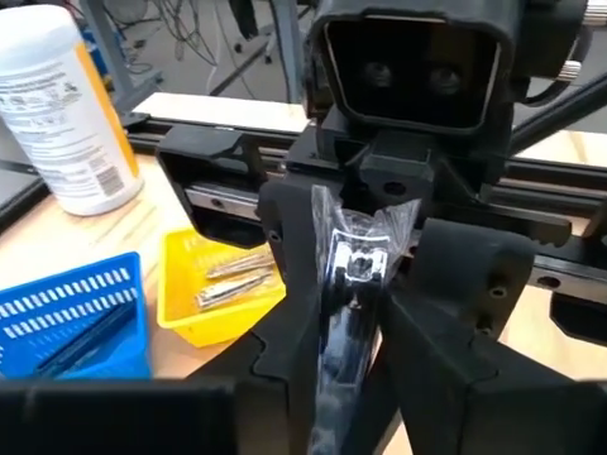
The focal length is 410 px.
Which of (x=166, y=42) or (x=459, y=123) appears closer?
(x=459, y=123)

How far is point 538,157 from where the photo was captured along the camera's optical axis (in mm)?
512

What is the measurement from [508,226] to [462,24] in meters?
0.062

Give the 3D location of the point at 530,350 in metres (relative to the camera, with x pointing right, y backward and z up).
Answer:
(0.187, -0.328, -0.101)

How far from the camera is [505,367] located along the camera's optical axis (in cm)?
6.0

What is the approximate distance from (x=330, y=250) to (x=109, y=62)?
116.02 inches

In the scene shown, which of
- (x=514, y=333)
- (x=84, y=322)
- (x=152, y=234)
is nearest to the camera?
(x=514, y=333)

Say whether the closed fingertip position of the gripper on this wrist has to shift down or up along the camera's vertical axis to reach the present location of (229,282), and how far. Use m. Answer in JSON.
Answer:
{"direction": "down", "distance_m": 0.034}

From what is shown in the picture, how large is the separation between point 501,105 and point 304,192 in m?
0.060

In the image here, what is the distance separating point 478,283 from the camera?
4.16 inches

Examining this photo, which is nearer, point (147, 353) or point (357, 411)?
point (357, 411)

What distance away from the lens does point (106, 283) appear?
380mm

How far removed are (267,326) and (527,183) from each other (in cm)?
47.9

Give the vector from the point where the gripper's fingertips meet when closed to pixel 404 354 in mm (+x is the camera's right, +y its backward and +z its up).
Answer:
(8, 25, -6)

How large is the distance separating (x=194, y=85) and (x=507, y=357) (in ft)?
9.968

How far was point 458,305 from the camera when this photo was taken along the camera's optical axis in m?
0.107

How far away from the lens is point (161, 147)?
0.492 feet

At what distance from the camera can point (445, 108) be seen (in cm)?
11.8

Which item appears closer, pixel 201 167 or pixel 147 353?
pixel 201 167

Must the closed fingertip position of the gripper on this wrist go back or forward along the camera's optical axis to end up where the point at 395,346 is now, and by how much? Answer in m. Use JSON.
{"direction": "back", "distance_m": 0.018}

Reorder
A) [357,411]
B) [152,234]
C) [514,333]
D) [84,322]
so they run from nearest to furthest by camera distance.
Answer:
[357,411]
[514,333]
[84,322]
[152,234]

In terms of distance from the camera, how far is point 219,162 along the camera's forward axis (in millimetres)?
162

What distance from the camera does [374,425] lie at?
0.100 meters

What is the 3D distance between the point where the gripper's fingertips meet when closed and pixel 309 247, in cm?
2.1

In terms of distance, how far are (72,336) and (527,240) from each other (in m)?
0.400

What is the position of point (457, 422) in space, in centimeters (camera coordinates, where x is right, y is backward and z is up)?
(2.3, -6.1, -3.0)

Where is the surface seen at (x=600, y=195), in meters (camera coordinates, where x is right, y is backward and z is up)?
(0.322, -0.432, 0.035)
